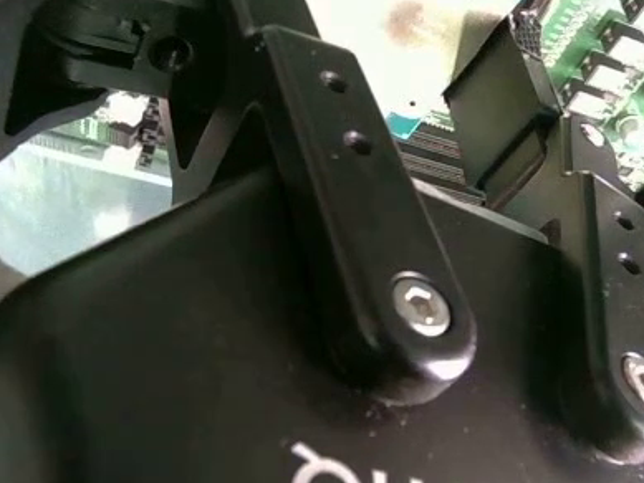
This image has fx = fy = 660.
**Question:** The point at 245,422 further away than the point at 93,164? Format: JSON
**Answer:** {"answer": false}

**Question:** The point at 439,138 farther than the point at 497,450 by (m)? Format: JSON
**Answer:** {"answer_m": 0.144}

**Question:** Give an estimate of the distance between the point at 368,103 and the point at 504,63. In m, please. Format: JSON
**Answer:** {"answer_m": 0.076}

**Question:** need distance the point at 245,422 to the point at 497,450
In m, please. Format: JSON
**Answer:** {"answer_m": 0.029}

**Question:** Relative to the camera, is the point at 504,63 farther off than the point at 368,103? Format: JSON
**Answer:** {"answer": true}

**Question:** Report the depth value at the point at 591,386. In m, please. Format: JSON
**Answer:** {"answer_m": 0.078}

